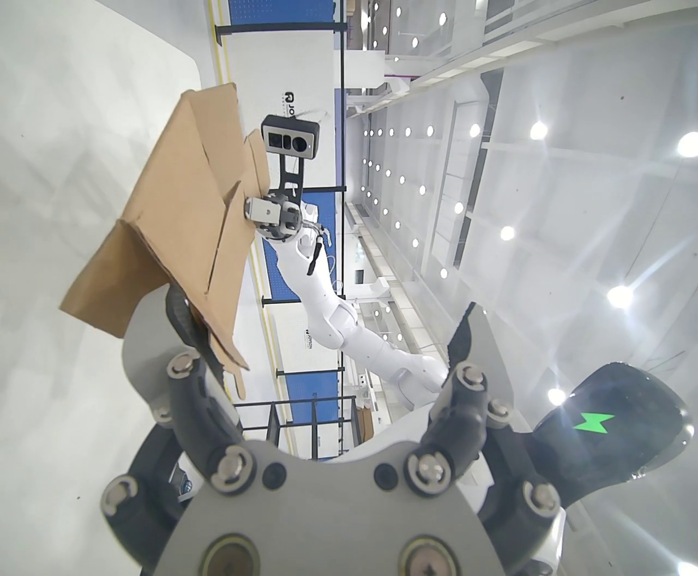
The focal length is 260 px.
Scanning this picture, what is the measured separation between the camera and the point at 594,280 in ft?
10.01

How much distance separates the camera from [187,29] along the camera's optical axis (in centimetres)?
165.2

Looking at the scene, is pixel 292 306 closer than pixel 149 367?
No

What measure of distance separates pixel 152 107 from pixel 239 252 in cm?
31.0

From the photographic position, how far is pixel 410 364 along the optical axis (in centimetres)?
65.8

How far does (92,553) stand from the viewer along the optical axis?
0.22m

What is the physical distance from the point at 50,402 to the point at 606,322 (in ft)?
14.80

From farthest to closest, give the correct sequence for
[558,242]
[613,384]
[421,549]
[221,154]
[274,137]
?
[558,242] > [613,384] > [274,137] > [221,154] > [421,549]

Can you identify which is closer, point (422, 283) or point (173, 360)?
point (173, 360)

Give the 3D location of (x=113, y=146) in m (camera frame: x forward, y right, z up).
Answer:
(0.281, -0.251, 0.167)

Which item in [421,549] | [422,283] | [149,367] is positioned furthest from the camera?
[422,283]

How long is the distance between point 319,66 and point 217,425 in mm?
3177

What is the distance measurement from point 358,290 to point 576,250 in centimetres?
413.1

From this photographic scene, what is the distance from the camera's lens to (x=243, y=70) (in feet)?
7.84

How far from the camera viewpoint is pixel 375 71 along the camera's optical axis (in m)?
3.98

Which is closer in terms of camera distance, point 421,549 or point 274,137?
point 421,549

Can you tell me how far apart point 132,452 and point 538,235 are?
4737 mm

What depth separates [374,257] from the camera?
6.91 metres

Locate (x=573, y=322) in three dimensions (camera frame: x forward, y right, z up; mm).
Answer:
(3317, 3196, -394)

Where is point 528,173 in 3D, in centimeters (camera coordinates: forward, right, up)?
(366.9, 285.6, 174.5)

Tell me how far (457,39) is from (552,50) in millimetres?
1507

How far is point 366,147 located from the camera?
701.8cm

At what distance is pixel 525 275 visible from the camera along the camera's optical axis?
3.89 metres
